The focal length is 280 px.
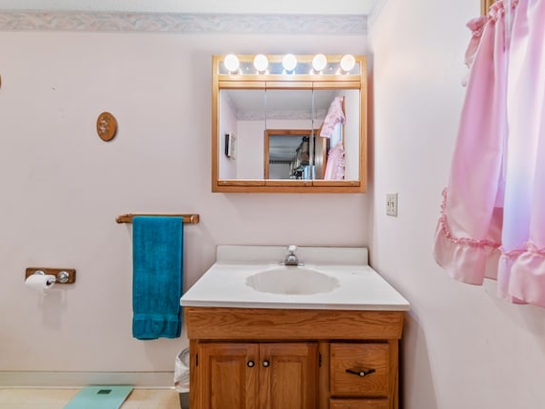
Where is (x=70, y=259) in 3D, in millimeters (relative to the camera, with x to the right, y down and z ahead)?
(-1214, 329, 1721)

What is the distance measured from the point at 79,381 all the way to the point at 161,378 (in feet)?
1.60

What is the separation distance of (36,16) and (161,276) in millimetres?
1702

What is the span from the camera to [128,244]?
1711 mm

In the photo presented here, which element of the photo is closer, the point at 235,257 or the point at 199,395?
the point at 199,395

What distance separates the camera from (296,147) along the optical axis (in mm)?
1603

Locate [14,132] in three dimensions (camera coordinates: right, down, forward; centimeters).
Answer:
(-153, -43, 171)

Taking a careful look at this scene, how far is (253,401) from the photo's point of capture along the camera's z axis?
1104 mm

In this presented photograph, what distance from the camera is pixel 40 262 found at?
1.72 m

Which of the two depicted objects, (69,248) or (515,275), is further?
(69,248)

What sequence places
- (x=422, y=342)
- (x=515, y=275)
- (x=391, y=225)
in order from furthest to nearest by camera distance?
(x=391, y=225), (x=422, y=342), (x=515, y=275)

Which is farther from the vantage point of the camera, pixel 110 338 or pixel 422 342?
pixel 110 338

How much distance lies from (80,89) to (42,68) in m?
0.26

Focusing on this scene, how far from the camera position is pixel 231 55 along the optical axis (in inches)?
61.9

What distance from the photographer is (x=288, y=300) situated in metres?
1.09

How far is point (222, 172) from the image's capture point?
62.6 inches

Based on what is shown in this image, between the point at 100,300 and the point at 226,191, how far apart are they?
103cm

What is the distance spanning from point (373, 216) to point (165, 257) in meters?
1.20

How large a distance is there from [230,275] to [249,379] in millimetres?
475

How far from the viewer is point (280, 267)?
1.56 meters

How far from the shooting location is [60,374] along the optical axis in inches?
67.2

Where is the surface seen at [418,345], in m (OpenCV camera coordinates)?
(0.55, 0.53, 1.03)

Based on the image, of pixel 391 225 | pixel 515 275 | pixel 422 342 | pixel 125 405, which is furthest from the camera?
pixel 125 405
